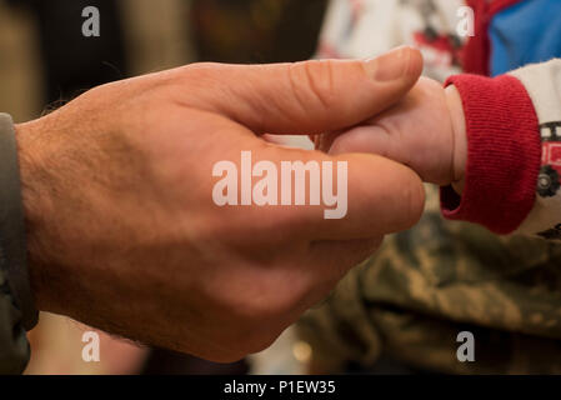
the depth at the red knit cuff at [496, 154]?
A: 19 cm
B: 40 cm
B
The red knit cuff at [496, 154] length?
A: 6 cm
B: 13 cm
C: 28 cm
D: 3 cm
A
